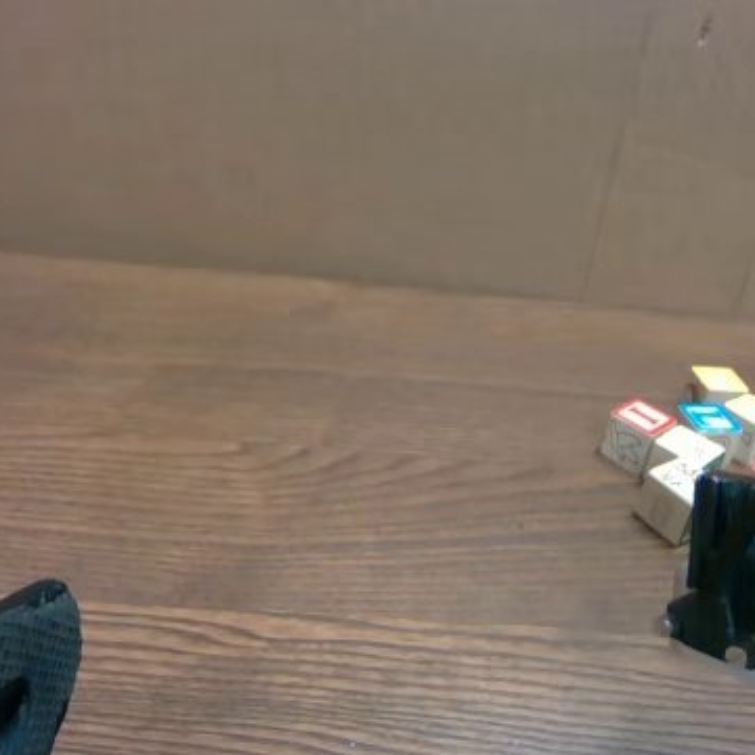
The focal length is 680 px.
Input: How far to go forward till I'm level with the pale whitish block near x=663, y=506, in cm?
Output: 22.2 cm
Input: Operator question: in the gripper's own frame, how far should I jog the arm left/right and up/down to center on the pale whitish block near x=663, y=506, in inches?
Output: Right: 4.9 in, then down: 5.7 in
